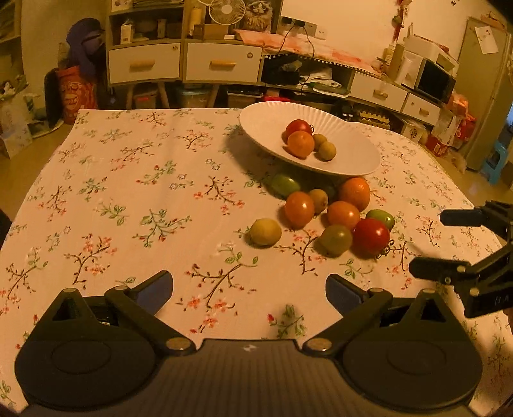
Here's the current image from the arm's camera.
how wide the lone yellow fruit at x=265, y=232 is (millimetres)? 30 millimetres
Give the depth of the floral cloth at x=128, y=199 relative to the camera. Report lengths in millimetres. 229 millimetres
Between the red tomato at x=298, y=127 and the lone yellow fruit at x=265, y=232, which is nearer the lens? the lone yellow fruit
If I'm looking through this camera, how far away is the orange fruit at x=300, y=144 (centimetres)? 29.7 centimetres
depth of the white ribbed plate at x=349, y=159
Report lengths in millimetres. 316 millimetres
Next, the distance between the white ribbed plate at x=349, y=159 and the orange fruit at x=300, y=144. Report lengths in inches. 3.1 inches
